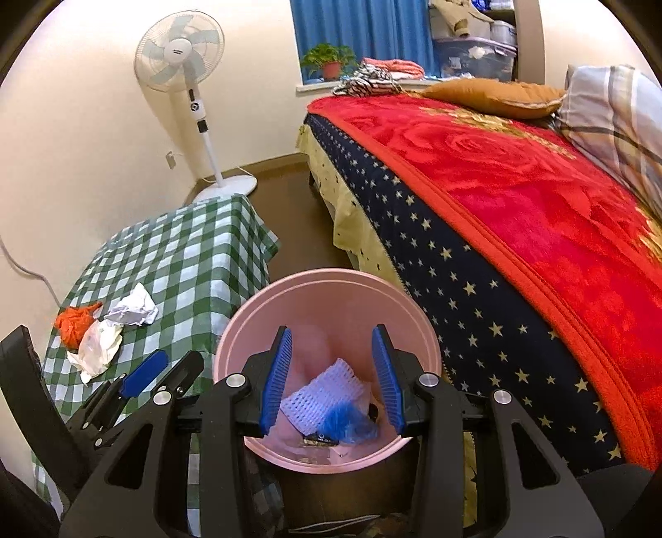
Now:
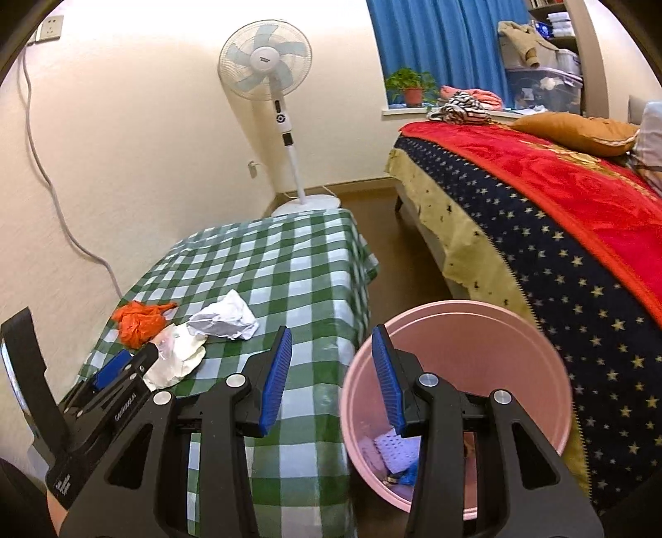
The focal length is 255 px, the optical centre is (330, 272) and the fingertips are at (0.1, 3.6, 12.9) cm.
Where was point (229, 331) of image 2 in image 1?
[136, 319]
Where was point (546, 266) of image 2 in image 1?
[402, 231]
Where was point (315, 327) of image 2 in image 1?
[195, 306]
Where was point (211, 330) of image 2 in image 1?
[123, 320]
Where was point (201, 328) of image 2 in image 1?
[116, 320]
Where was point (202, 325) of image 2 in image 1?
[116, 317]
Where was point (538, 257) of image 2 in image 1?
[394, 222]
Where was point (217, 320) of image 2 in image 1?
[125, 311]
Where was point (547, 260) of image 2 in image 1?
[401, 225]
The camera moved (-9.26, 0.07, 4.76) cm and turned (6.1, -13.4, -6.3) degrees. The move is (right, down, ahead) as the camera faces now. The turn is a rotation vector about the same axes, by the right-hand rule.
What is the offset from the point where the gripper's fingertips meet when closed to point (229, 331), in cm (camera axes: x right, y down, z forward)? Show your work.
Match in image 1: (136, 319)
Lens distortion: too large to triangulate
Depth ≈ 29.1 cm
Right of the camera ≈ -12.5 cm
Down from the camera ≈ 7.3 cm
From the fingertips = (right, down, depth) - fingertips = (-12.5, 7.3, 29.1) - (0.1, 3.6, 12.9) = (-12.6, 3.7, 16.2) cm
Between the fingers? no
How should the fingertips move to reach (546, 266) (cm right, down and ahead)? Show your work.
Match in image 1: (402, 231)
Lens distortion: too large to triangulate
Depth ≈ 20.6 cm
Right of the camera ≈ 23.9 cm
Down from the camera ≈ -0.6 cm
From the fingertips = (right, down, depth) - fingertips = (23.9, -0.6, 20.6) - (0.1, 3.6, 12.9) = (23.8, -4.2, 7.7) cm
Between the fingers? no
